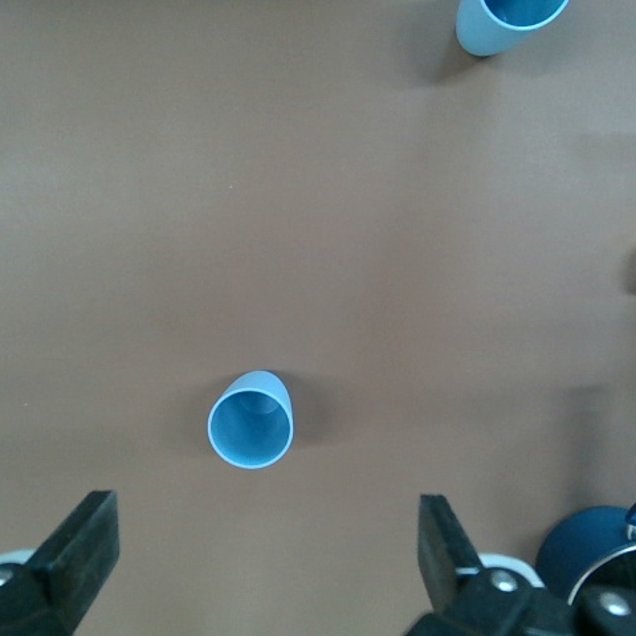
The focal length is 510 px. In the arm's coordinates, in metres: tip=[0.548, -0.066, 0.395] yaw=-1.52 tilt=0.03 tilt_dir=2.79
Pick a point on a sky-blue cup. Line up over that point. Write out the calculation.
Sky-blue cup: at (252, 423)
Spot straight below the gripper: (298, 321)
Error right in the picture ≈ -0.050 m
Error up in the picture ≈ -0.106 m
Picture right, in the arm's axes = (cos(yaw), sin(yaw)) = (cos(-1.52), sin(-1.52)) = (0.051, -0.999)
Picture up, in the arm's axes = (-sin(yaw), cos(yaw)) = (0.999, 0.051)
Move = error right · picture right + error up · picture up = -0.050 · (0.051, -0.999) + (-0.106) · (0.999, 0.051) = (-0.108, 0.045) m
Goal = tip + move = (0.548, -0.066) + (-0.108, 0.045) = (0.440, -0.021) m
Distance to move = √((-0.108)² + 0.045²) = 0.117 m
Lined up before the move (within 0.02 m)? 0.117 ≥ 0.02, so no
